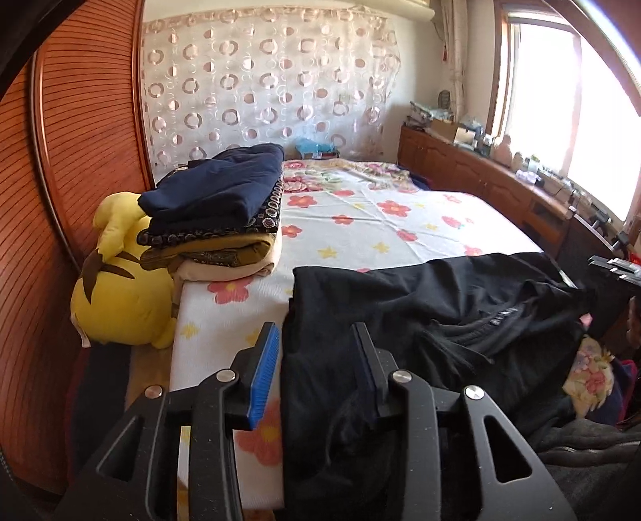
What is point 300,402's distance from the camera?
6.59 inches

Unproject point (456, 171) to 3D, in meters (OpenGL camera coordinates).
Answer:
(1.024, 0.715, -1.481)

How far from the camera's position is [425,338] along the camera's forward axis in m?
0.195

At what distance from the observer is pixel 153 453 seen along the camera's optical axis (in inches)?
1.61

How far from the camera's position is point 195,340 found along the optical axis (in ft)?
0.693

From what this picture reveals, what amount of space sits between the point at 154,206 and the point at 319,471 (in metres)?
0.300

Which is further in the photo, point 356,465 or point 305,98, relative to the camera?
point 305,98

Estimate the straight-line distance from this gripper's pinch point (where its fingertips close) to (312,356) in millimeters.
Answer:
80

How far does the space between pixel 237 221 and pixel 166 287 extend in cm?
28.7

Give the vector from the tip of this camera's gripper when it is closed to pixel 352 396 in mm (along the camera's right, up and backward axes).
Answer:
(29, -64, -44)

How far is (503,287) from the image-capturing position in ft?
0.887

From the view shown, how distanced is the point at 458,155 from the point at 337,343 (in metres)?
1.805

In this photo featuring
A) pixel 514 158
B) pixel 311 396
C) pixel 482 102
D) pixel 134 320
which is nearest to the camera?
pixel 311 396

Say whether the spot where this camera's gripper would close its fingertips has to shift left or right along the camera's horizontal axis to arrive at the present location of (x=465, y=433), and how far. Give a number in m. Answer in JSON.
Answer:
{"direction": "right", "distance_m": 0.044}

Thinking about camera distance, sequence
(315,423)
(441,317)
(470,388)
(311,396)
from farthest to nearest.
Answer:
(441,317)
(311,396)
(315,423)
(470,388)

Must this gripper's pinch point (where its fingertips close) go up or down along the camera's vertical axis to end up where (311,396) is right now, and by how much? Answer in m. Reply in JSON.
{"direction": "down", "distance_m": 0.063}

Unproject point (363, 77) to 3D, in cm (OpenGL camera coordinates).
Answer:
(41.1, 160.7, -158.8)

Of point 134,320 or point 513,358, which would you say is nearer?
point 513,358

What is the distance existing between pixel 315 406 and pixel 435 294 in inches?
6.44

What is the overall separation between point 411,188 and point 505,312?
3.833 feet

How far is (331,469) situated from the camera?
12.1cm

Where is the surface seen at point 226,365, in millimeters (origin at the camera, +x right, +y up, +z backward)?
(-77, -82, -195)

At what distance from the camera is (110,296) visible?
1.082ft

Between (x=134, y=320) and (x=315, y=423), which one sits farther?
(x=134, y=320)

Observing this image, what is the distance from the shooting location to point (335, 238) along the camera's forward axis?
0.350 metres

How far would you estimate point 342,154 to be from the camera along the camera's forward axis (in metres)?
2.026

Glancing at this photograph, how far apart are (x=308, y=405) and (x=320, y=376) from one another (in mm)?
29
